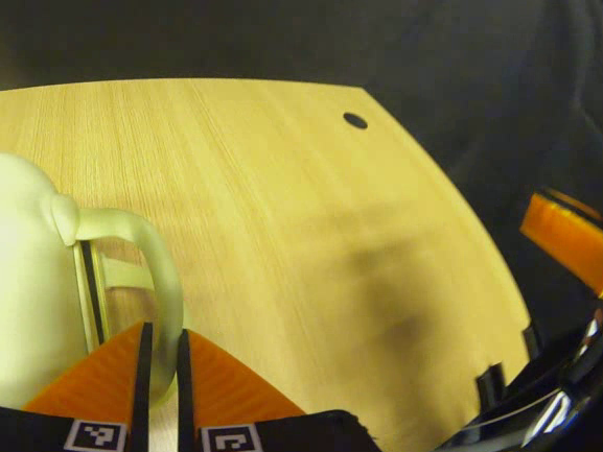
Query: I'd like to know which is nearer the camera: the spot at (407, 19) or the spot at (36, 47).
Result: spot at (36, 47)
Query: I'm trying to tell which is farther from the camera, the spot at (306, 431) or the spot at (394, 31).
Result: spot at (394, 31)
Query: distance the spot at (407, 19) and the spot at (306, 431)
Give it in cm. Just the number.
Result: 65.8
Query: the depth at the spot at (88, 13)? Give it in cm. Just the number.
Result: 28.5
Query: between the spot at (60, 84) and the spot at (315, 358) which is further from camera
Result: spot at (60, 84)
